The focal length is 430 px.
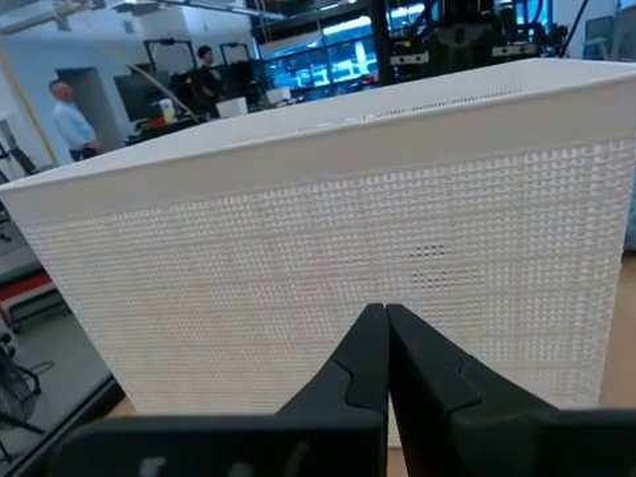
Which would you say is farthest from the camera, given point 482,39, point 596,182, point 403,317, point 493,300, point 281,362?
point 482,39

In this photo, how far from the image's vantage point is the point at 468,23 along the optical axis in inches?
19.94

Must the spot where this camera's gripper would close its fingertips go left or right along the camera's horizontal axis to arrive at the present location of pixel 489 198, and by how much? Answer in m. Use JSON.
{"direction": "right", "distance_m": 0.056}

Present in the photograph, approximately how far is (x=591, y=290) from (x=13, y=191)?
0.962 ft

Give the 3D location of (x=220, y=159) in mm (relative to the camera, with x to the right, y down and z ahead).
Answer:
(-44, -36, 198)

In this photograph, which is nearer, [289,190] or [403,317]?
[403,317]

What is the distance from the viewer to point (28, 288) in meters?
2.600

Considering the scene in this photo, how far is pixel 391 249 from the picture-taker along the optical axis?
0.198 meters

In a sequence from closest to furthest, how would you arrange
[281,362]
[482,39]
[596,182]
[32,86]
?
[596,182]
[281,362]
[482,39]
[32,86]

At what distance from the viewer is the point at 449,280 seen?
0.651 feet

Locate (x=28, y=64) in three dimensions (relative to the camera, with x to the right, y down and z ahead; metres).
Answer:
(-2.864, -1.728, 4.396)

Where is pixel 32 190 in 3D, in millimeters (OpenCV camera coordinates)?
(-149, -25, 232)

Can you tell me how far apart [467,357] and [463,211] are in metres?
0.120

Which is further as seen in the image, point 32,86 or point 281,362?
point 32,86

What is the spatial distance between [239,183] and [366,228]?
6.2 cm

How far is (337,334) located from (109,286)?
135mm

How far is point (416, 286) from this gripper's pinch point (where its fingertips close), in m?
0.101

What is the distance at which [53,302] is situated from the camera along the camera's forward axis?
2653 mm

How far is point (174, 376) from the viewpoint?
0.277 m

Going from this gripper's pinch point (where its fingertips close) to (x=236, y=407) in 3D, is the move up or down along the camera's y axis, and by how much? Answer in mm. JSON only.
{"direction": "down", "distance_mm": 88}

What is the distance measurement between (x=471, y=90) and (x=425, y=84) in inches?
1.72

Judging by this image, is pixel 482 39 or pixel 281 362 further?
pixel 482 39

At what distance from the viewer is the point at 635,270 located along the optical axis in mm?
407

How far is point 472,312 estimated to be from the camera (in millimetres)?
203

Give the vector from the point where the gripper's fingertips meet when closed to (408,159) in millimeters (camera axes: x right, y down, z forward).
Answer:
(22, -53, 69)

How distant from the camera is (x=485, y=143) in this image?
0.167 m

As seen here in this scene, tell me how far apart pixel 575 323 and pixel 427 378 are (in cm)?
16.4
